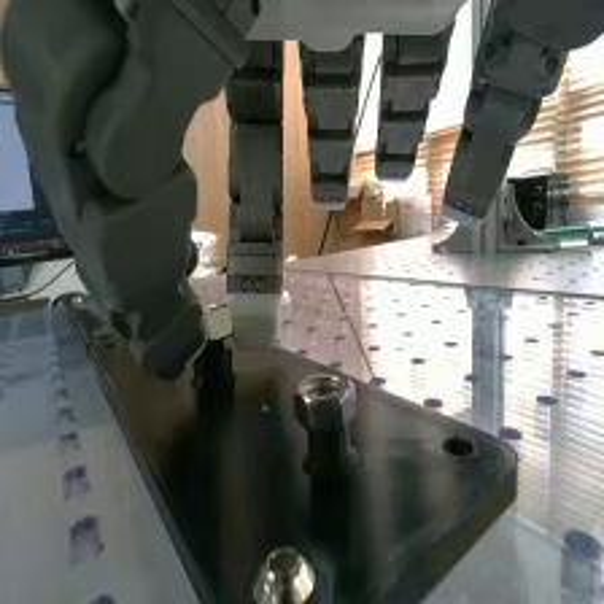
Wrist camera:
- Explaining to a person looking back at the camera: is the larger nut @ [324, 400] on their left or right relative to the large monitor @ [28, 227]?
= left
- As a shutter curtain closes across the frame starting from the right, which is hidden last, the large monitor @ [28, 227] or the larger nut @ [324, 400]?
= the large monitor
